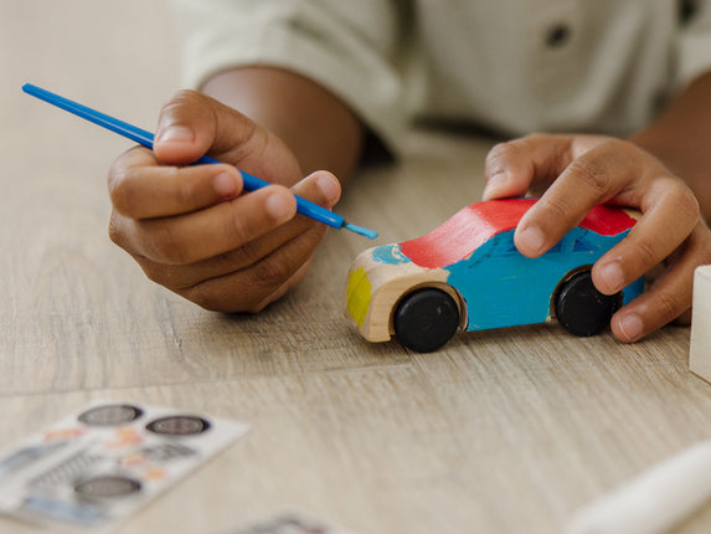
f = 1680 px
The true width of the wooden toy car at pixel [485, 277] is 3.8 centimetres.
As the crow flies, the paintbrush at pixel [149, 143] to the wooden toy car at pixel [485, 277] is 11.1 centimetres.
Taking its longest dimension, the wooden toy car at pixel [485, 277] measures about 9.0 centimetres.
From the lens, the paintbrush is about 51.5 centimetres away.
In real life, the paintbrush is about 11.8 centimetres long.
